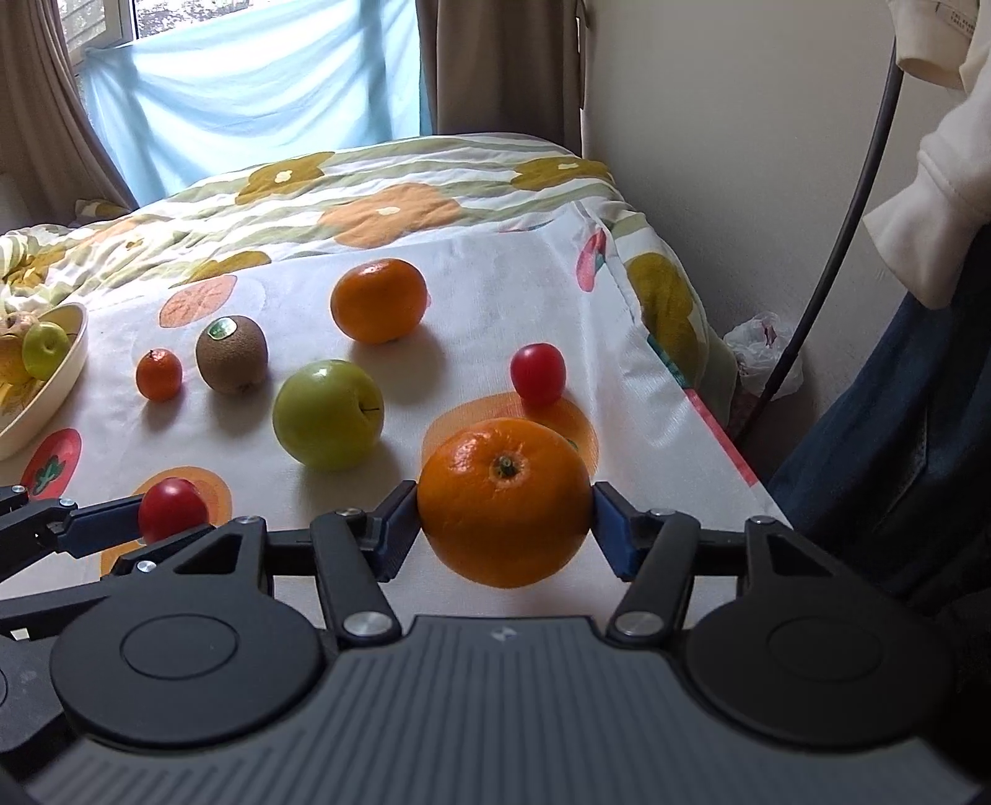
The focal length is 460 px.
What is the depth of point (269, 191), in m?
1.020
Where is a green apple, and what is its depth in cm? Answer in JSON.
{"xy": [328, 412], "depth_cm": 19.6}
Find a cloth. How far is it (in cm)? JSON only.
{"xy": [191, 104], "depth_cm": 114.1}
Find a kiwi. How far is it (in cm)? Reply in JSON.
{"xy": [232, 350], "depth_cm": 24.7}
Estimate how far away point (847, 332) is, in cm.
55.0
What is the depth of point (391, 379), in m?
0.271
